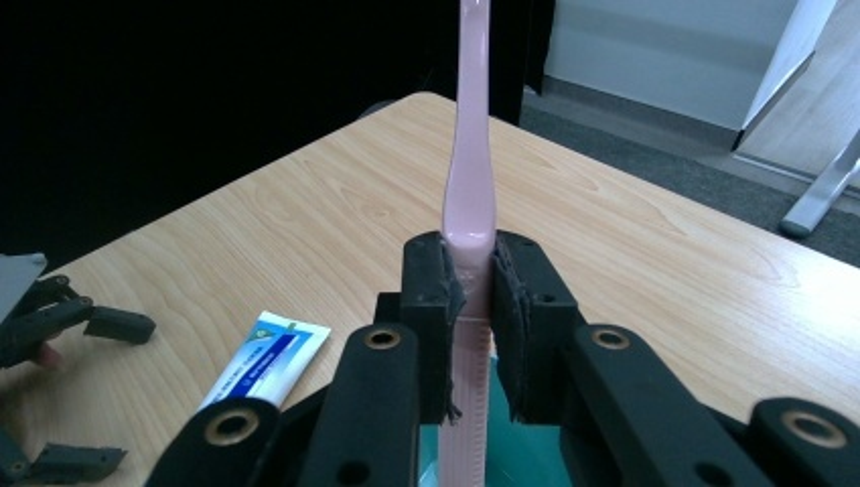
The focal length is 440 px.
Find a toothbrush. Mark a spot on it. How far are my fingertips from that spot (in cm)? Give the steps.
Where the fingertips would meet: pixel (463, 277), depth ~ 11.2 cm
Toothbrush: pixel (461, 240), depth ~ 9.2 cm
Forward = object depth - fingertip depth = 9.2 - 11.2 = -2.0 cm
Right of the fingertips ~ -0.2 cm
Down from the fingertips ~ -0.9 cm
Distance = sqrt(forward**2 + right**2 + down**2) = sqrt((-2.0)**2 + (-0.2)**2 + (-0.9)**2) = 2.2 cm
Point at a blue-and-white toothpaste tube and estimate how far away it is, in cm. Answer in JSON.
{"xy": [276, 352], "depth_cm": 29.5}
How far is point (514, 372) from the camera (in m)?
0.081
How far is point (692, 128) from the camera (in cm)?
140.8
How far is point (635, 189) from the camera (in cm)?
40.4
